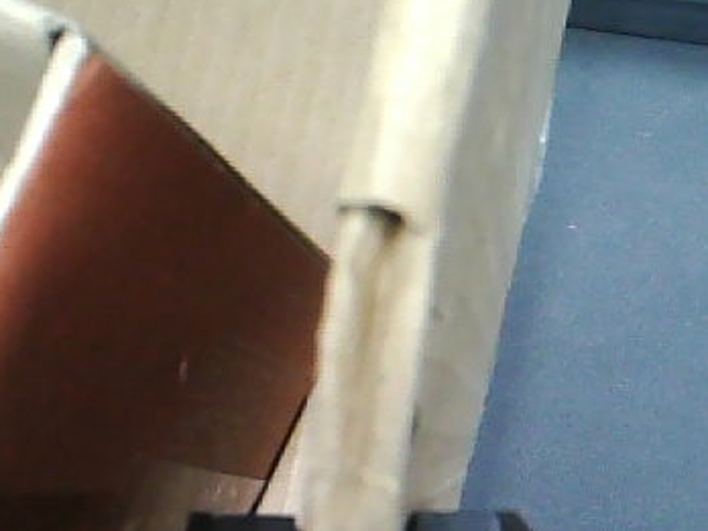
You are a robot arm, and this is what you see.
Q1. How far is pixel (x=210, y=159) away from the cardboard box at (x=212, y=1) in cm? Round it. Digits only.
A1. 16

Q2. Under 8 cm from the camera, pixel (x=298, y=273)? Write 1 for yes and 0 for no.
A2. 0

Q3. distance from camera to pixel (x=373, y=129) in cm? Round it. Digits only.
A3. 9

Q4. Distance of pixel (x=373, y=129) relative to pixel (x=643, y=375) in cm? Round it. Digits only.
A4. 57

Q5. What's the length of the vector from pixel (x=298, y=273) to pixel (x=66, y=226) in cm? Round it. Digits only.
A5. 8

